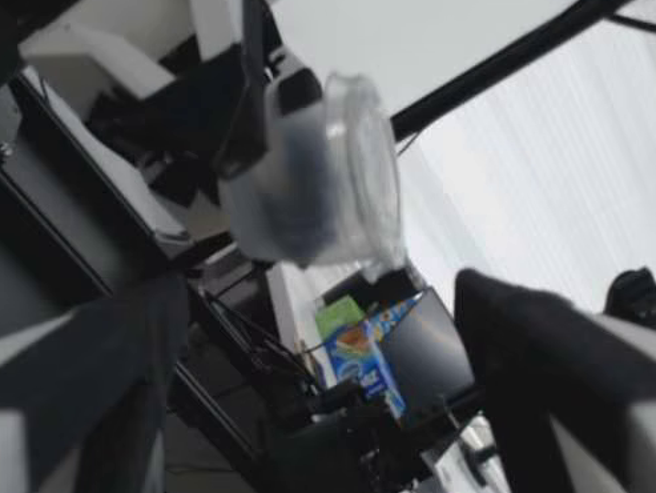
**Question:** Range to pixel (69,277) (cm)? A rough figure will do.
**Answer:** 60 centimetres

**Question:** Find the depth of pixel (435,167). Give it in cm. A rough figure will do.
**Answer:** 163 centimetres

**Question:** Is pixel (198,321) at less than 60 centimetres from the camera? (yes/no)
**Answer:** no

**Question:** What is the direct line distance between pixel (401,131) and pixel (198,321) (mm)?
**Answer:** 268 millimetres

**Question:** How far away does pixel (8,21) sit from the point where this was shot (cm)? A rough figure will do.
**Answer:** 50 centimetres

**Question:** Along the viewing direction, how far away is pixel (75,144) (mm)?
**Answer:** 732 millimetres

